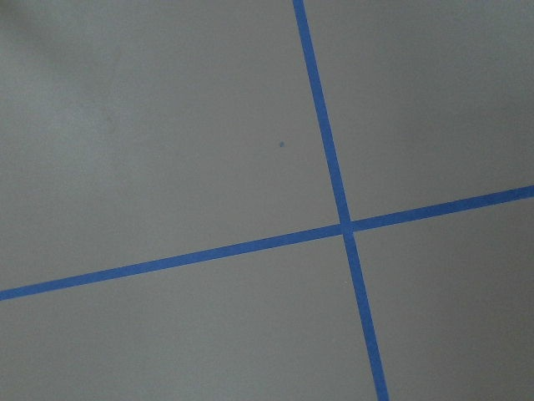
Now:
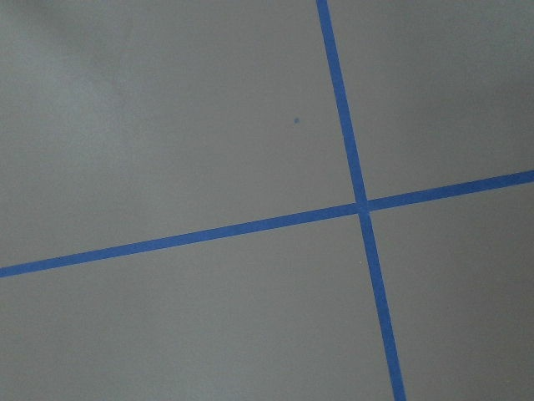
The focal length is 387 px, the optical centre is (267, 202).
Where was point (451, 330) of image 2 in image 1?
[435, 347]
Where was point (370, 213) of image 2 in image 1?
[354, 234]
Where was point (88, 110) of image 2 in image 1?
[79, 136]
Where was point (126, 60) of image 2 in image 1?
[116, 87]
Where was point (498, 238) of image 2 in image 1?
[478, 256]
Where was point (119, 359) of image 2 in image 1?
[112, 381]
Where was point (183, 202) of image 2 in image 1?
[172, 225]
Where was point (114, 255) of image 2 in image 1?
[106, 278]
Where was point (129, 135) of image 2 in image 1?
[119, 160]
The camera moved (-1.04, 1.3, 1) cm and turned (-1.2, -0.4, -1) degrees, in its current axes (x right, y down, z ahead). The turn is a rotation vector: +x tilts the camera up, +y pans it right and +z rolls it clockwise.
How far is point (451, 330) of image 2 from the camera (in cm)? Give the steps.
In image 1: (435, 347)
Lens distortion: small
Corrected for the turn = (435, 347) rotated by (1.2, 0.4, 1) degrees = (434, 341)
Shift in x = 434 - 451 = -17 px
Pixels from centre = 434 - 267 = 167 px
Depth = (focal length * move right - pixels from centre * move ahead) / shift = (387 * (-1.04) - 167 * 1) / (-17) = (-402.48 - 167) / (-17) = -569.48 / (-17) = 33.5 cm
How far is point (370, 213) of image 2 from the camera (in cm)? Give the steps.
In image 1: (354, 234)
Lens distortion: small
Corrected for the turn = (354, 234) rotated by (1.2, 0.4, 1) degrees = (356, 227)
Shift in x = 356 - 370 = -14 px
Pixels from centre = 356 - 267 = 89 px
Depth = (focal length * move right - pixels from centre * move ahead) / shift = (387 * (-1.04) - 89 * 1) / (-14) = (-402.48 - 89) / (-14) = -491.48 / (-14) = 35.1 cm
